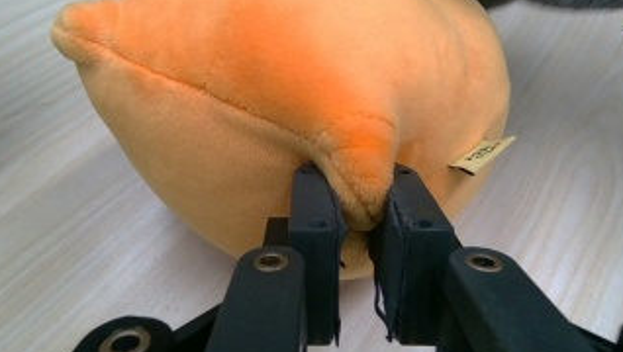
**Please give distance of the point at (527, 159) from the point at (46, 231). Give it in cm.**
around 22.1 cm

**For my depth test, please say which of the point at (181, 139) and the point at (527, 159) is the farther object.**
the point at (527, 159)

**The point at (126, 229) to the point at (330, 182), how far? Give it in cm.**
around 11.5 cm

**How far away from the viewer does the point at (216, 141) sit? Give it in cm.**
around 9.8 cm

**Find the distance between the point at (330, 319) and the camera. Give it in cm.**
around 8.0 cm

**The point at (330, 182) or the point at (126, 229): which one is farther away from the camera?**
the point at (126, 229)

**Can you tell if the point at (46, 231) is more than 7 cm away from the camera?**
yes

